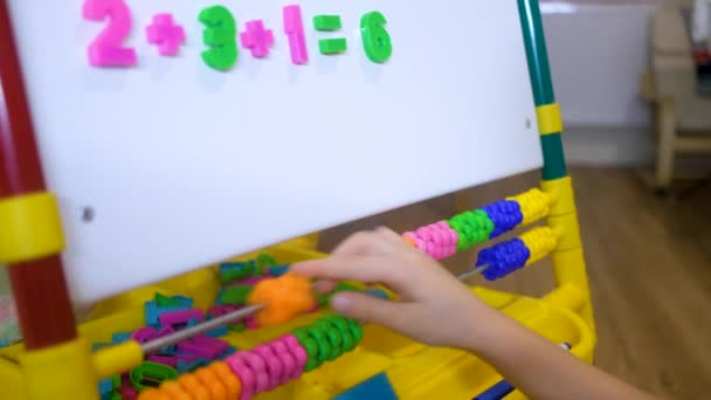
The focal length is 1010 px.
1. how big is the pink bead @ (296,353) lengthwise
2.7 cm
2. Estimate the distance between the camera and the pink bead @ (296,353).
64.0 cm
